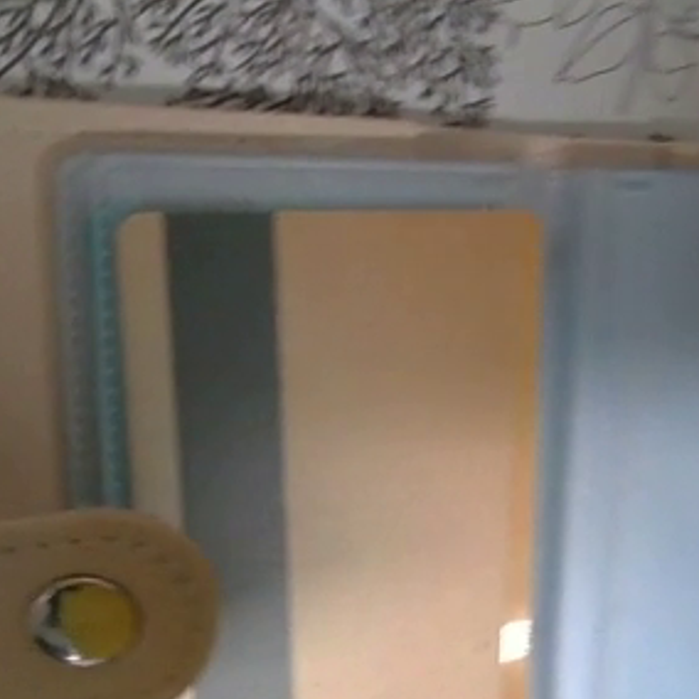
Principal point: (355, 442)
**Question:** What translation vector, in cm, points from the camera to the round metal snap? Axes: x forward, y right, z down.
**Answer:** (9.3, -2.6, 1.7)

